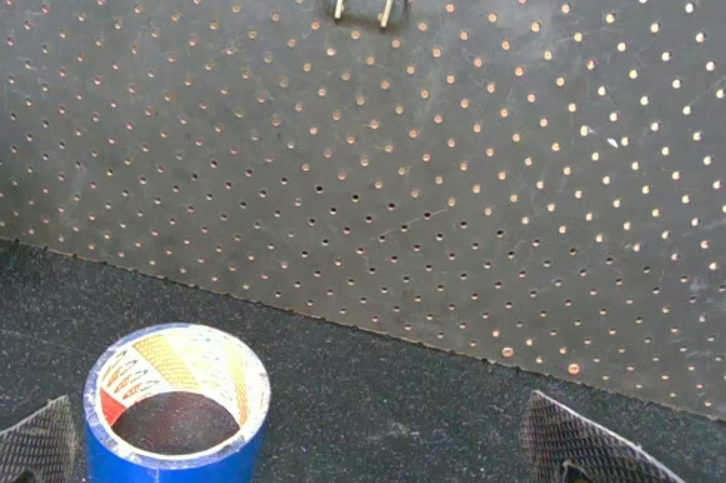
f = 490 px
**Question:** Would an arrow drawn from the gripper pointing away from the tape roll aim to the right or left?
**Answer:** right

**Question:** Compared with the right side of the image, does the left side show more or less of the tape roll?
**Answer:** more

